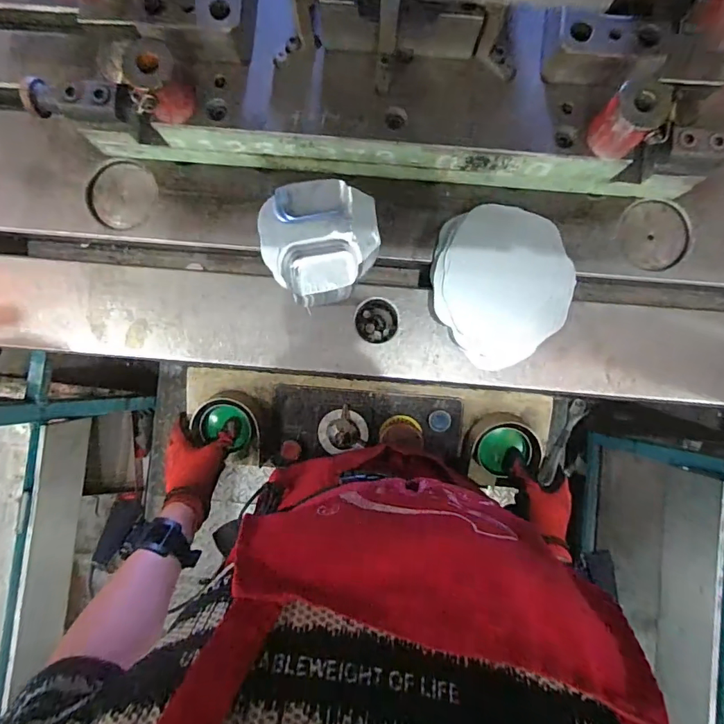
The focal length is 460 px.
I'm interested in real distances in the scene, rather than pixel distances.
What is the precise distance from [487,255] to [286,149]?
25.2 cm

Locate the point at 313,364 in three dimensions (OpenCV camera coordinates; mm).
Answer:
(-59, 3, 560)

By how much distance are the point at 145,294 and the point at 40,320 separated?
0.445ft

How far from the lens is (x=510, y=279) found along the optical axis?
1.733 ft

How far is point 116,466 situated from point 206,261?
1.04m

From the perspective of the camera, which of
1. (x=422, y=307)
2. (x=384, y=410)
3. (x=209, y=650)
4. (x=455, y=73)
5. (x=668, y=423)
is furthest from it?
(x=668, y=423)

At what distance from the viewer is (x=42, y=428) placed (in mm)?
898

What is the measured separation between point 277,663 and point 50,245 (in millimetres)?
597

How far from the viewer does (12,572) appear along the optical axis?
0.87 metres

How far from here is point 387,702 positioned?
213 mm

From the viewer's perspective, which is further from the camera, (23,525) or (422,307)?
(23,525)

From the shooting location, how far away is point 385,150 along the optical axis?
0.49 meters

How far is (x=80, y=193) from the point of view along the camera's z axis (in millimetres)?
569

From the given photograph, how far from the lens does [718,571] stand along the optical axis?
853mm

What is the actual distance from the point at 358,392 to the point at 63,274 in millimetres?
390

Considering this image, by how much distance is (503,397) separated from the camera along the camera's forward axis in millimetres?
618

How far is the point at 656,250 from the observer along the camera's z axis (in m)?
0.56

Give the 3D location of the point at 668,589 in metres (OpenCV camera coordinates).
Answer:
(0.654, 0.487, 0.986)

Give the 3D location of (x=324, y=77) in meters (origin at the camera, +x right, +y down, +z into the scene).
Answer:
(-0.038, -0.291, 0.472)

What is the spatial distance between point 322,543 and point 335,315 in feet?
1.09

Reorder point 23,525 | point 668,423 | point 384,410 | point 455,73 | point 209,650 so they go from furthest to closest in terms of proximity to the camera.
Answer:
point 668,423, point 23,525, point 384,410, point 455,73, point 209,650

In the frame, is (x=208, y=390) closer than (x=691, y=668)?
Yes

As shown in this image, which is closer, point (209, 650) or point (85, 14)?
point (209, 650)
